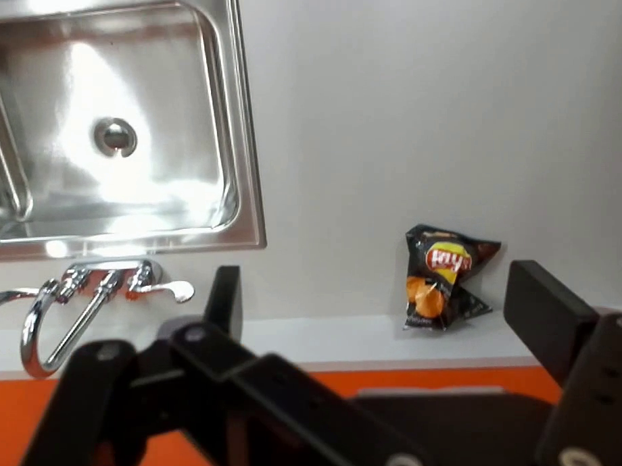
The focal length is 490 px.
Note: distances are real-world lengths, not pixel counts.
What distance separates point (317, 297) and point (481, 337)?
0.240 metres

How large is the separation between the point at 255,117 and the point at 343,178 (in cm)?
14.4

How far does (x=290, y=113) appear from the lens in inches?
25.12

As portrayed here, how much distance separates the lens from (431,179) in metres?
0.674

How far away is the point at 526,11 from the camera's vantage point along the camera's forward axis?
0.587 m

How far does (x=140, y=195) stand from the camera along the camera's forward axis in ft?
2.569

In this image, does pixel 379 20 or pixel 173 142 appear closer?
pixel 379 20

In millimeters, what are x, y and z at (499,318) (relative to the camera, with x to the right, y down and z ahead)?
(277, 126, 748)

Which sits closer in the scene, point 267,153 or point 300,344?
point 267,153

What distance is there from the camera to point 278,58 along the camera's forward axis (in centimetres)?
60.8

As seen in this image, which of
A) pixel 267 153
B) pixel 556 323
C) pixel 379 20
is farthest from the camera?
pixel 267 153

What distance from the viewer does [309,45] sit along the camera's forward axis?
602mm

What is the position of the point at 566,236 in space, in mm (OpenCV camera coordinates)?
(353, 5, 708)

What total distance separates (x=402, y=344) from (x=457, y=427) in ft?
2.113

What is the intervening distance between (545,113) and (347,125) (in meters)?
0.247

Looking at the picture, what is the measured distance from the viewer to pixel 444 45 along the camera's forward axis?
0.601 meters

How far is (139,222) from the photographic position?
0.751 meters

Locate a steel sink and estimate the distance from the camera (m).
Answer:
(249,213), 0.696 m
